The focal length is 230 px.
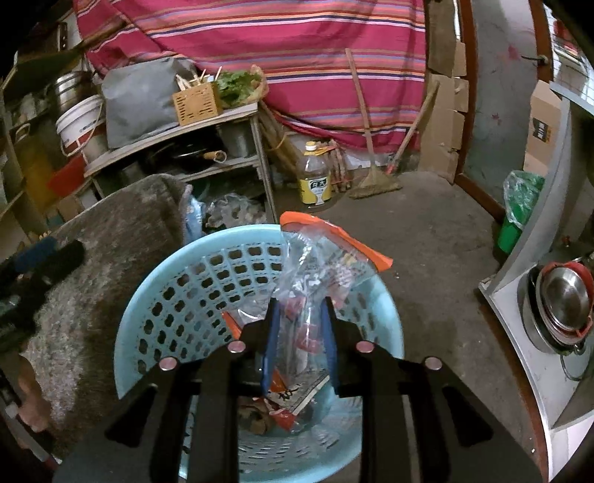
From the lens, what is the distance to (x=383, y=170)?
1.24 metres

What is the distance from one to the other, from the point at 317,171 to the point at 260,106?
0.40 meters

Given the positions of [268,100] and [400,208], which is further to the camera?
[400,208]

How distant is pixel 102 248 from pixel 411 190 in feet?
4.54

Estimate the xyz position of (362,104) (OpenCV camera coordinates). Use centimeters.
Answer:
(33.9, -73.7, 101.0)

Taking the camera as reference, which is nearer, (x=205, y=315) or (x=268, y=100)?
(x=205, y=315)

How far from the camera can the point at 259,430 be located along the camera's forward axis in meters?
0.24

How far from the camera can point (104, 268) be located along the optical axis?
0.774 feet

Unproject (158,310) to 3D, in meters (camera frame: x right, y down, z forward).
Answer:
(-0.151, 0.072, 0.207)

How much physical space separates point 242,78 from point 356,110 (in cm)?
62.9

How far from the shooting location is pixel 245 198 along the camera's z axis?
1.00 meters

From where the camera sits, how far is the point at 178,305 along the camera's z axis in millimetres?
236

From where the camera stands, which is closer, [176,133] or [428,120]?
[176,133]

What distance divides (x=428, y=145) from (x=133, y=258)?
1.59 m

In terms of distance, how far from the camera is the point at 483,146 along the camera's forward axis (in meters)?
0.89

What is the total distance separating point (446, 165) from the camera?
3.961ft

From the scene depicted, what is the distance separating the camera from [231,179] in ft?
3.34
